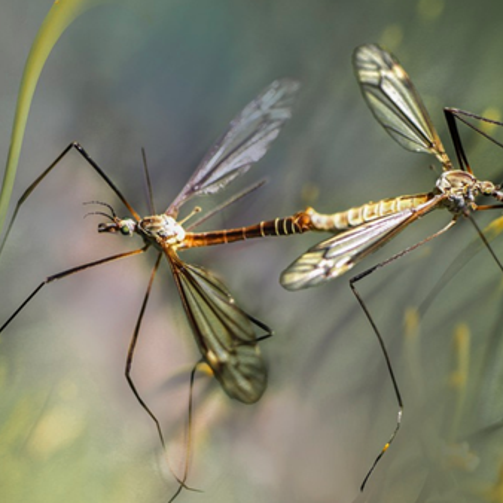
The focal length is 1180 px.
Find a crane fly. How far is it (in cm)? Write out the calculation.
Pixel: (405, 210)
Edges: (360, 487), (454, 112)
Span in the image = sqrt((454 - 360)**2 + (487 - 112)**2) = 387 px
Actual span ~ 4.6 cm
Distance = focal length * actual span / span in the image = 1180 * 4.6 / 387 = 14.0 cm
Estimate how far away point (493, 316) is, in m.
0.144
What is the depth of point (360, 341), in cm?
15.1
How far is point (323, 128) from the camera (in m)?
0.156
